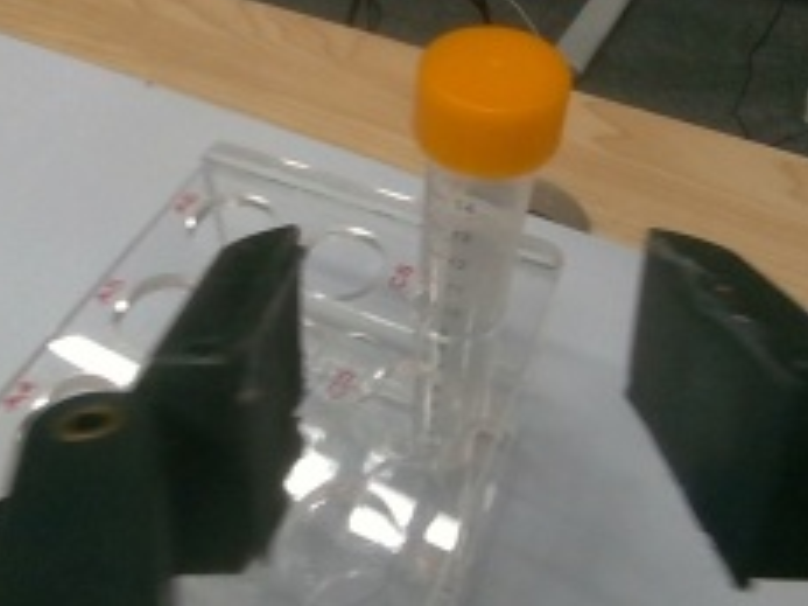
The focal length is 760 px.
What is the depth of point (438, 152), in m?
0.102
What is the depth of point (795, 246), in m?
0.268
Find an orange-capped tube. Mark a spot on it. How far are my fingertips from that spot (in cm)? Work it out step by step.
Where the fingertips would meet: at (454, 292), depth ≈ 11.2 cm
Orange-capped tube: at (494, 75), depth ≈ 9.9 cm
Forward = object depth − fingertip depth = 9.9 − 11.2 = -1.3 cm
Right of the fingertips ≈ 0.4 cm
Down from the fingertips ≈ -2.9 cm
Total distance = √(forward² + right² + down²) = √((-1.3)² + 0.4² + (-2.9)²) = 3.2 cm
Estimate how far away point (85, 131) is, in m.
0.280
